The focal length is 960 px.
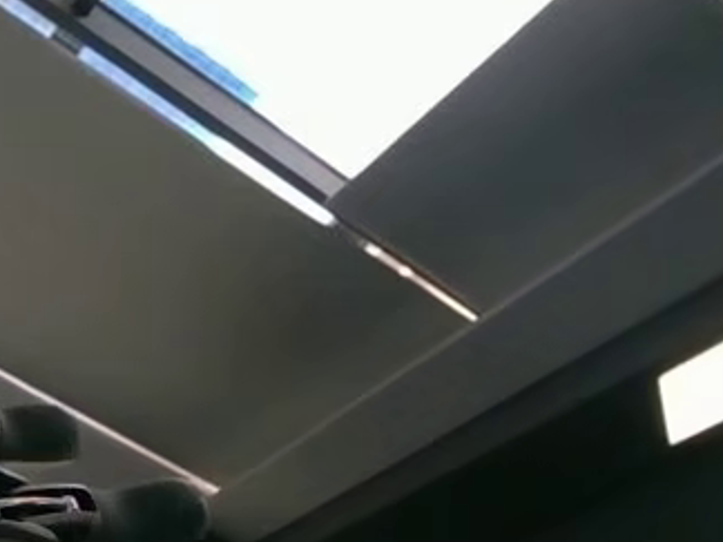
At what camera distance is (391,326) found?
352.3cm

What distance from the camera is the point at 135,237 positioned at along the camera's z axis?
3.262 metres

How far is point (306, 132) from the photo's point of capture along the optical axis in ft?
10.700

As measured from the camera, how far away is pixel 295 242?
3.292 meters

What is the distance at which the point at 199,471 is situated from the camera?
4.054m

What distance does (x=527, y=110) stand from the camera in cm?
306.3

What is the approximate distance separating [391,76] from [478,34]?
286 mm

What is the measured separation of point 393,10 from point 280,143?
0.553 m

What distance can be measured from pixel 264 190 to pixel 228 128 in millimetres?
234

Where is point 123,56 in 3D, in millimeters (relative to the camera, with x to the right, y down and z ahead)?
(-747, -676, 2965)

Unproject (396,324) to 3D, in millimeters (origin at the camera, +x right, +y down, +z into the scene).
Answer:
(107, 193, 3524)

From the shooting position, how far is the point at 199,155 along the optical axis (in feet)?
10.059

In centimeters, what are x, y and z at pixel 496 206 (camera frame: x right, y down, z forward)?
(41.4, -20.6, 326.2)

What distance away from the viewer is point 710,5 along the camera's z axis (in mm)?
2876

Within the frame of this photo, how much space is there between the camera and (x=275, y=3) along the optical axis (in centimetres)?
299.1
